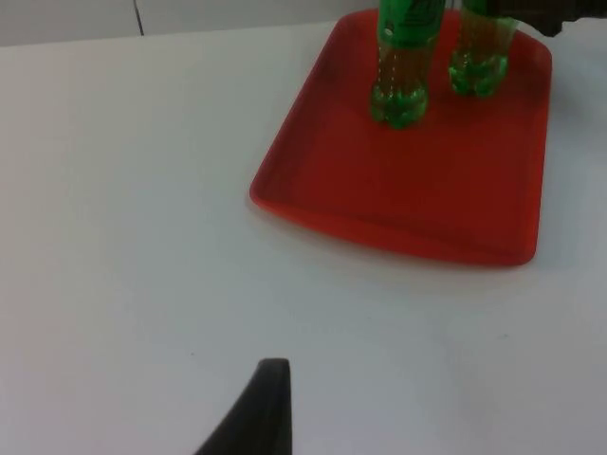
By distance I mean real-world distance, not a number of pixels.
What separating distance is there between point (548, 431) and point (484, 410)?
0.044 meters

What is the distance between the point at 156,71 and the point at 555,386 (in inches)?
20.75

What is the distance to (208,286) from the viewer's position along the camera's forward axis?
0.482 metres

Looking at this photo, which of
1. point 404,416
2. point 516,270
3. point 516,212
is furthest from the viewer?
point 516,212

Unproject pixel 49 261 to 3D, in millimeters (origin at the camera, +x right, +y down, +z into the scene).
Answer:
(-219, 20, 498)

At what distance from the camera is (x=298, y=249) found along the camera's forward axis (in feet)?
1.667

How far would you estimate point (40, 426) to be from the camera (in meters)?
0.407

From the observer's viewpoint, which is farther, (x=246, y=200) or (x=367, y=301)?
(x=246, y=200)

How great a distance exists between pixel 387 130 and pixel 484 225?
0.151 m

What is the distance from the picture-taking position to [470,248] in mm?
488

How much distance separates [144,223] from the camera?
526 mm

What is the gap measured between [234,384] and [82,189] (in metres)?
0.254

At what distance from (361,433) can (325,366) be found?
0.056 m

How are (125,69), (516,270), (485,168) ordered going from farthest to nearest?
(125,69) > (485,168) > (516,270)

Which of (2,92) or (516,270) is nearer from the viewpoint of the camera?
(516,270)

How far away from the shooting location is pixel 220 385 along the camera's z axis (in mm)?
427

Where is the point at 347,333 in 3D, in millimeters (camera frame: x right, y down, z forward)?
(31, 75, 455)

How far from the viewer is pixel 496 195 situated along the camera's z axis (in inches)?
21.43

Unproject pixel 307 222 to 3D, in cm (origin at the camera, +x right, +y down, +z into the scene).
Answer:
(0.0, -1.4, 50.0)

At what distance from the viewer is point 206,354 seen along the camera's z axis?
44.2cm

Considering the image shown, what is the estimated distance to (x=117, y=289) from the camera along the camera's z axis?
0.480 meters

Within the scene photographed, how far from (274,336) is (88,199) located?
0.230 m

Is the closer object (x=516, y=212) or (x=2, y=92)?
(x=516, y=212)
